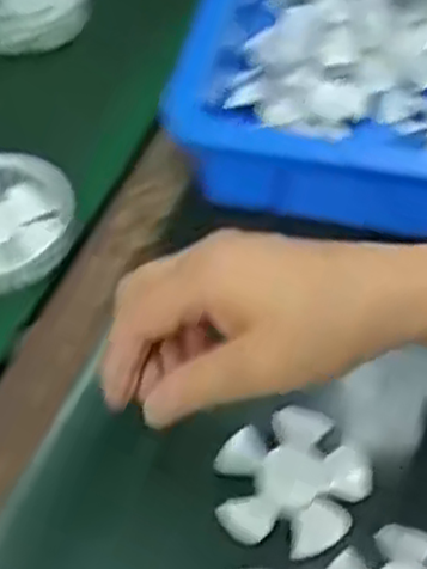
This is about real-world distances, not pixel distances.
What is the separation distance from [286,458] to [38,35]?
1.201 ft

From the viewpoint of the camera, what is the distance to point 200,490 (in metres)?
0.432

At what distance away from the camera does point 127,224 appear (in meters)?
0.533

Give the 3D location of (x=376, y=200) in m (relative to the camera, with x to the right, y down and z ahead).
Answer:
(0.091, -0.047, 0.491)

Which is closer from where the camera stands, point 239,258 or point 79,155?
point 239,258

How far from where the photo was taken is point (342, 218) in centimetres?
52.5

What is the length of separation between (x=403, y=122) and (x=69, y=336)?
0.254 m

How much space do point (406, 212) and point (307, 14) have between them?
6.63 inches

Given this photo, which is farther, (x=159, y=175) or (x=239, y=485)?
(x=159, y=175)

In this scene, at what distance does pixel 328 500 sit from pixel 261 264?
148mm

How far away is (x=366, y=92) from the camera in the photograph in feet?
1.898

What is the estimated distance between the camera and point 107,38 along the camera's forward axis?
97.4 cm

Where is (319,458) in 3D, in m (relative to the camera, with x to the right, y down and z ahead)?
(0.053, 0.086, 0.439)

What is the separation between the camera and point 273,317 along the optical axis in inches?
13.25

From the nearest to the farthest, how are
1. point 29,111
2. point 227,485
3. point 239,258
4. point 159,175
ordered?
point 239,258
point 227,485
point 159,175
point 29,111

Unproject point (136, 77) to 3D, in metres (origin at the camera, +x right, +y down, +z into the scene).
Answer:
(-0.086, -0.233, 0.987)

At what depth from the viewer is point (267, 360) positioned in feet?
1.122

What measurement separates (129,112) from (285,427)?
63.0 cm

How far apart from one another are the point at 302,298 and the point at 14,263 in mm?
225

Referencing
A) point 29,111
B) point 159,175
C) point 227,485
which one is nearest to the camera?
point 227,485

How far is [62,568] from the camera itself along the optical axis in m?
0.407

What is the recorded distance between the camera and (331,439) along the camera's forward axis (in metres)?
0.446
